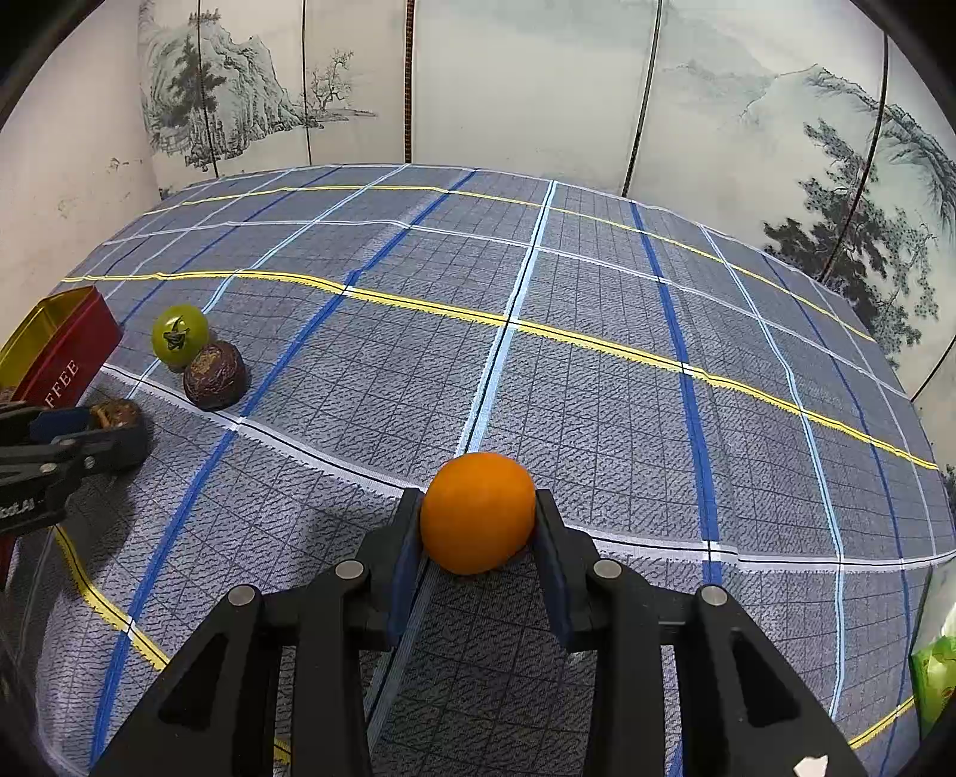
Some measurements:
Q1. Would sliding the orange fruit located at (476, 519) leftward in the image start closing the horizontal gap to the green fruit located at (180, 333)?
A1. yes

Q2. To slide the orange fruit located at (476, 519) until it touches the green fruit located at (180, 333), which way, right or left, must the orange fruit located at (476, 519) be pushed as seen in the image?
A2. left

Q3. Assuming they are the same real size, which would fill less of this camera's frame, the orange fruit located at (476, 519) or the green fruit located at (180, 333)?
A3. the green fruit

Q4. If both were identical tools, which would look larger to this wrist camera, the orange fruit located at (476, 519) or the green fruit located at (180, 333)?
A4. the orange fruit

